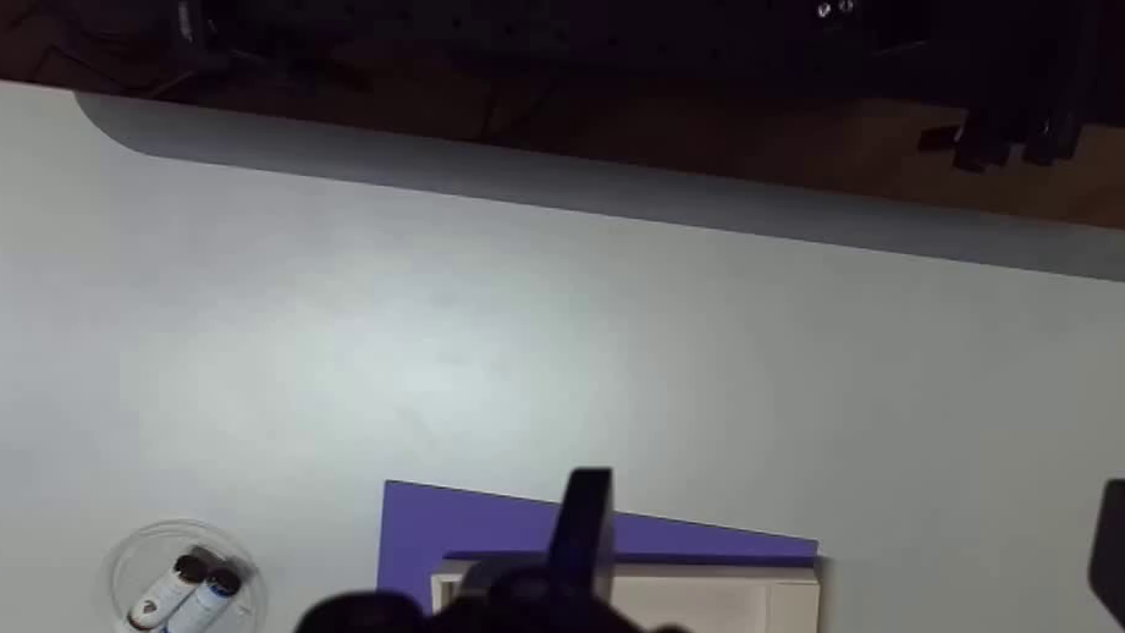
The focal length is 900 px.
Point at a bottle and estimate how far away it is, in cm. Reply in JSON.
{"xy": [183, 576], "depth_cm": 65.6}
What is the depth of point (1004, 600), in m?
0.702
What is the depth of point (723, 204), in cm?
62.2
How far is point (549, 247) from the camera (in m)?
0.618
